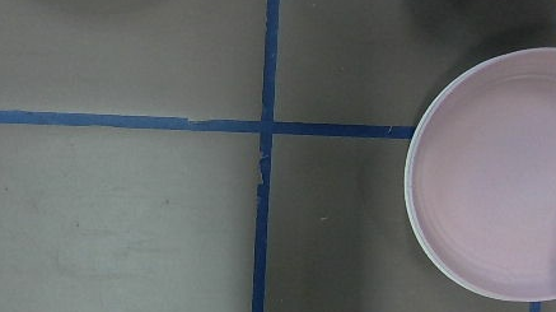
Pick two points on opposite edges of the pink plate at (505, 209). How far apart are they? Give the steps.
Physical span ≈ 19.9 cm
Opposite edges: (494, 58), (531, 300)
Span in the image = sqrt((531 - 494)^2 + (300 - 58)^2) = 245 px
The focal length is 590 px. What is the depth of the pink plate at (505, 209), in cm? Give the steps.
Distance = focal length * physical span / span in the image = 590 * 19.9 / 245 = 47.9 cm
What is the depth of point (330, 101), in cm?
48.2
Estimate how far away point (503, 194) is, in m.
0.492
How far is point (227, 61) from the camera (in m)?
0.475
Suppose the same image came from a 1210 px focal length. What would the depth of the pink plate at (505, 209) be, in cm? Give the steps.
Distance = focal length * physical span / span in the image = 1210 * 19.9 / 245 = 98.3 cm
